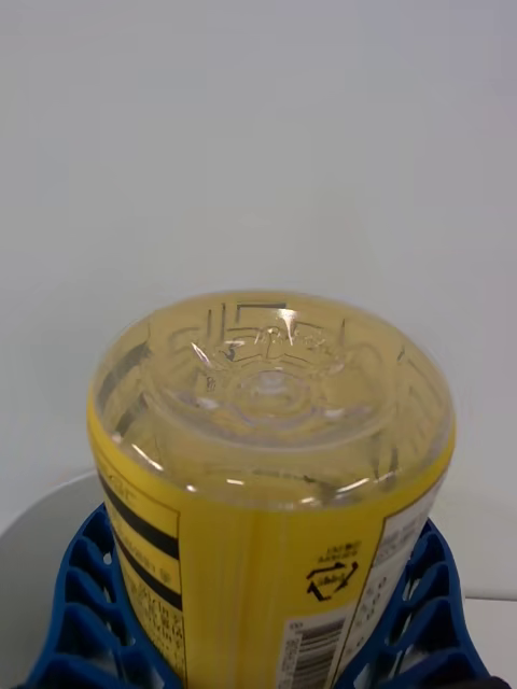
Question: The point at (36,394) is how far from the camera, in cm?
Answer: 40.9 centimeters

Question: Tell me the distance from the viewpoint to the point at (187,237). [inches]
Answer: 11.9 inches

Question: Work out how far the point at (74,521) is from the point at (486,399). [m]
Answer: 0.428 meters

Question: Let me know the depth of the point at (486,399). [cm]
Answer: 34.6 centimeters

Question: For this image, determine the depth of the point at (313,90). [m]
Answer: 0.258 meters

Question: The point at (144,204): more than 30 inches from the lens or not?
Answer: no

